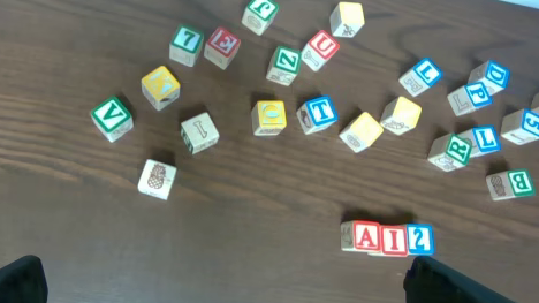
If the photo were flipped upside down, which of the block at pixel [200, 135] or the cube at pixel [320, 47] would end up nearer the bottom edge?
the cube
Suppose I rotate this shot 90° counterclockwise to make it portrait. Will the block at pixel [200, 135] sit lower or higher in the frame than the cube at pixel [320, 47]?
lower
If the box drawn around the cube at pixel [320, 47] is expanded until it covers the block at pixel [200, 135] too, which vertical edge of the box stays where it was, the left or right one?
right
